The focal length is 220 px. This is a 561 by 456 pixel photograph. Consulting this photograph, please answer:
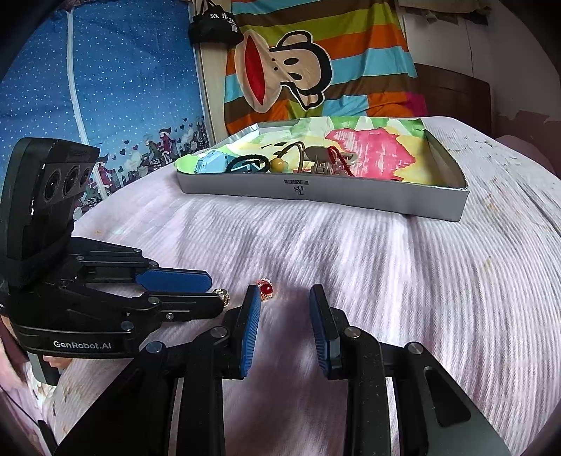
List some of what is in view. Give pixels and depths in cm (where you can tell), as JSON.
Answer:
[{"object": "bed", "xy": [350, 251], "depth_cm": 14.2}, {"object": "red-stone earring", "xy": [265, 290]}, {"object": "monkey-print blanket", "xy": [298, 70], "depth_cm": 114.6}]

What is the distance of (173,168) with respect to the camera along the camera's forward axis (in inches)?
12.64

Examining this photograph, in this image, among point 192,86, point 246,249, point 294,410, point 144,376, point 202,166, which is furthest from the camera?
point 192,86

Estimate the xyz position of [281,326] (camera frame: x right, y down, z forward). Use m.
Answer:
(0.000, 0.051, 0.116)

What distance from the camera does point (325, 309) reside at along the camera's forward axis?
9.4cm

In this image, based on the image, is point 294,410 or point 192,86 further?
point 192,86

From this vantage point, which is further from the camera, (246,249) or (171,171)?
(171,171)

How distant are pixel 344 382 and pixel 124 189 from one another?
36.3cm

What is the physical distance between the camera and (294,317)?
118 millimetres

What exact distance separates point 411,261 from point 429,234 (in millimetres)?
37

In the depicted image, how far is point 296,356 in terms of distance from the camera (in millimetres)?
101

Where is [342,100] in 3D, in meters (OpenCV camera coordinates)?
(0.361, -0.818, 1.075)

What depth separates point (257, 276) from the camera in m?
0.148

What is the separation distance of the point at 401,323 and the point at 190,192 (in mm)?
280

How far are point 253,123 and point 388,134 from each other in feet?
3.739

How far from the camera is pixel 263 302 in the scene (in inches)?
5.14

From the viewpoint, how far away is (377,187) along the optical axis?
0.166m

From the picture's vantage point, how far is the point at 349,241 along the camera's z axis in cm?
15.0
